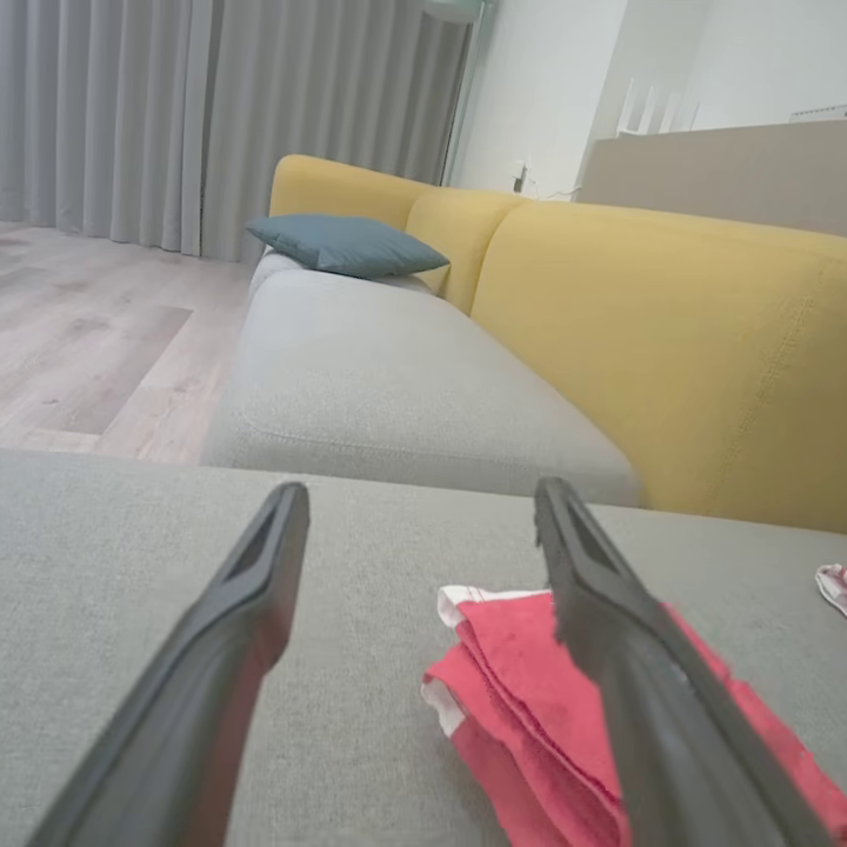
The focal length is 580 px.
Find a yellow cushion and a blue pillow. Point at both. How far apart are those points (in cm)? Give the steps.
Yellow cushion: pixel (749, 345), depth ≈ 68.7 cm
Blue pillow: pixel (341, 245), depth ≈ 166.0 cm
Gap in the image plane ≈ 77.4 cm
Depth gap = 166.0 − 68.7 = 97.3 cm
Straight-line distance = √(gap in the image plane² + depth gap²) = √(77.4² + 97.3²) = 124.3 cm
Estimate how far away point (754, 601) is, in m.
0.421
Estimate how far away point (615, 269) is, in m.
0.988
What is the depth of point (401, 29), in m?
3.229
